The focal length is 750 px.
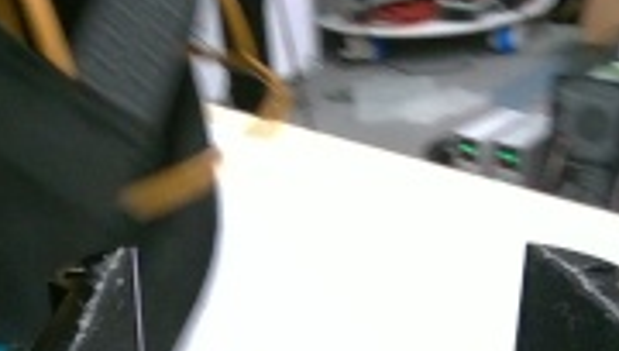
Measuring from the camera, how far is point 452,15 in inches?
110.49

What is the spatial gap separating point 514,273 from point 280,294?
5.44 inches

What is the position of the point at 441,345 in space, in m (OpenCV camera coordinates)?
(0.069, 0.090, 0.391)

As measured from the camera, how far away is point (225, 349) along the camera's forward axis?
0.40m

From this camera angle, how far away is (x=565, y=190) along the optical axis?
1667 millimetres

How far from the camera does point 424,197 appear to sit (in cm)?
54.4

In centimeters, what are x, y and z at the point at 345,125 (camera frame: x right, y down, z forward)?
(10.5, -14.6, 232.7)

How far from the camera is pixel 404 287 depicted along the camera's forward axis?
1.454 ft

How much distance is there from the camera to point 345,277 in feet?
1.51

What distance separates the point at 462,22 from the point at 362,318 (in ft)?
8.02

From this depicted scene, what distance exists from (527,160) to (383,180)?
1276 millimetres

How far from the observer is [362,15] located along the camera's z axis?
2.90m

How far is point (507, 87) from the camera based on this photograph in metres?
2.37

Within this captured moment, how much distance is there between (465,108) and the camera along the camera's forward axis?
233.5cm

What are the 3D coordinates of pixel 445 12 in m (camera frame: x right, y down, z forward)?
(0.481, -0.578, 2.824)
